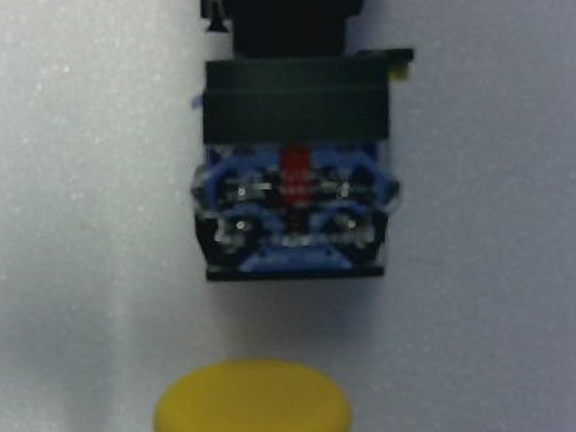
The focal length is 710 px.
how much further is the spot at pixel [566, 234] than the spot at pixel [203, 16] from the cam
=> 0.03 m.
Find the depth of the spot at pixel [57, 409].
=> 0.16 m.
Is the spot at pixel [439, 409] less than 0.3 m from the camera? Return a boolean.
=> True
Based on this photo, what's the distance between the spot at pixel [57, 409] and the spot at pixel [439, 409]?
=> 0.09 m.
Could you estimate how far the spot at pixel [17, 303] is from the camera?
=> 0.15 m.
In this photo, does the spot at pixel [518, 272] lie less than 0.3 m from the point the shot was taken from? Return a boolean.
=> True
